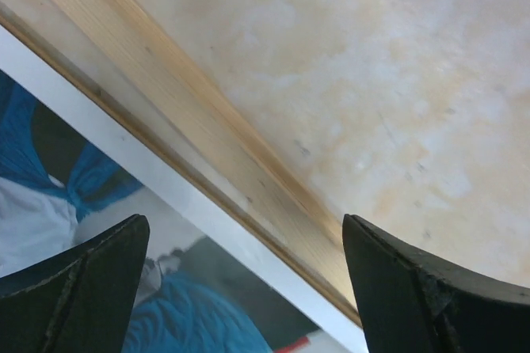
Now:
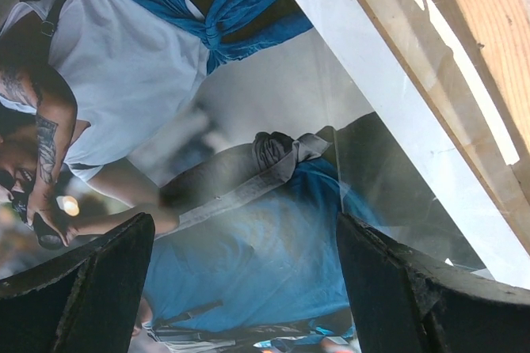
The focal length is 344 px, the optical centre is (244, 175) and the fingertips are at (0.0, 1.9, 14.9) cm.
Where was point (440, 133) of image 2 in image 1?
[256, 242]
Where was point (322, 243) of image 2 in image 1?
[198, 327]
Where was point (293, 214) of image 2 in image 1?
[170, 310]
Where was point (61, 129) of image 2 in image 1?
out of view
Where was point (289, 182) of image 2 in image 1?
[160, 289]
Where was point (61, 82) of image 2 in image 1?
out of view
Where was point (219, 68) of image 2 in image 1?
[85, 218]
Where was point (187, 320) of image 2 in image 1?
out of view
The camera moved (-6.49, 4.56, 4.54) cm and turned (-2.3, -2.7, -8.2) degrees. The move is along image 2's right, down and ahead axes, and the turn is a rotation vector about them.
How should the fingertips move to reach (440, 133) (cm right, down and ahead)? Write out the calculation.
Same point in image 1: (256, 242)
Lens distortion: small
Corrected for the turn = (256, 242) rotated by (2.3, 2.7, 8.2) degrees = (263, 230)
Disparity in x = 263 - 440 = -177 px
Pixels from centre = 263 - 244 = 19 px
Depth = (focal length * move right - pixels from centre * move ahead) / disparity = (344 * (-6.49) - 19 * 4.54) / (-177) = (-2232.56 - 86.26) / (-177) = -2318.82 / (-177) = 13.1 cm
Right of the camera = (x - centre x) * depth / focal length = (440 - 244) * 13.1 / 344 = 7.5 cm
Down from the camera = (y - centre y) * depth / focal length = (133 - 175) * 13.1 / 344 = -1.6 cm
From the fingertips = (right, down, depth) - fingertips = (7.5, -1.6, 13.1) - (0.0, 1.9, 14.9) = (7.5, -3.5, -1.8) cm
Between the fingers? no
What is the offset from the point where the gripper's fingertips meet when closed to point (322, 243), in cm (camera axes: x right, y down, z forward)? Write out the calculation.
Same point in image 1: (198, 327)
Lens distortion: small
Corrected for the turn = (198, 327) rotated by (2.3, 2.7, 8.2) degrees = (195, 303)
Disparity in x = 195 - 322 = -127 px
Pixels from centre = 195 - 244 = -49 px
Depth = (focal length * move right - pixels from centre * move ahead) / disparity = (344 * (-6.49) - (-49) * 4.54) / (-127) = (-2232.56 - (-222.46)) / (-127) = -2010.1 / (-127) = 15.8 cm
Right of the camera = (x - centre x) * depth / focal length = (322 - 244) * 15.8 / 344 = 3.6 cm
Down from the camera = (y - centre y) * depth / focal length = (243 - 175) * 15.8 / 344 = 3.1 cm
From the fingertips = (right, down, depth) - fingertips = (3.6, 3.1, 15.8) - (0.0, 1.9, 14.9) = (3.6, 1.2, 0.9) cm
Between the fingers? maybe
